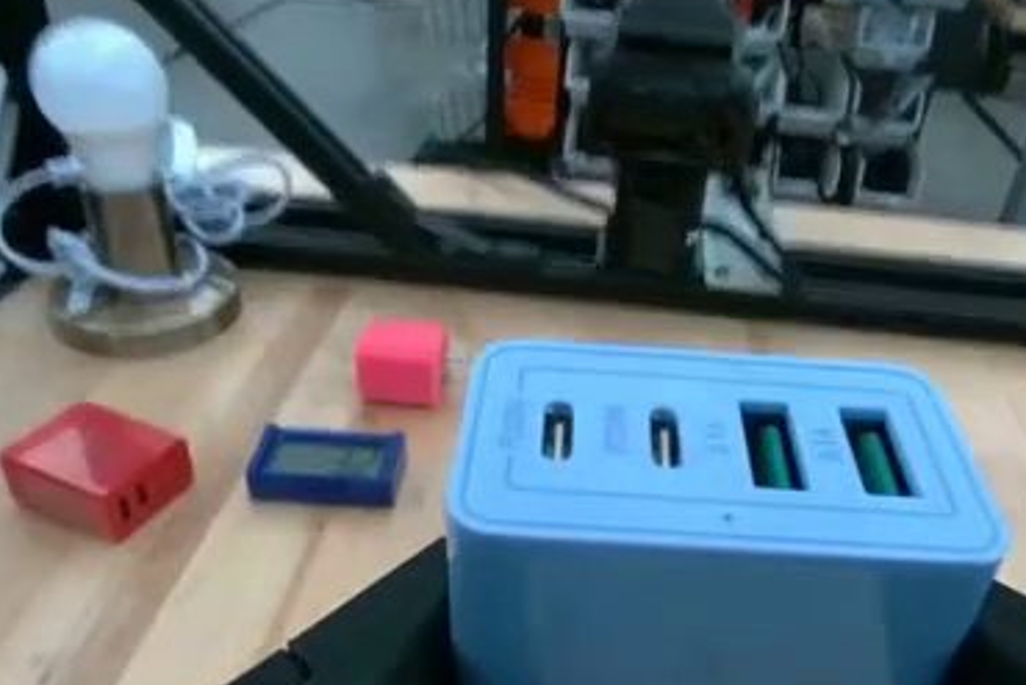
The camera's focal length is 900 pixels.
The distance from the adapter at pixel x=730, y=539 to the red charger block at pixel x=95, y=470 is 13.6 inches.
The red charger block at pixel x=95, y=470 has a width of 2.5 inches.
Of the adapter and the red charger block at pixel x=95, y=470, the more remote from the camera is the red charger block.
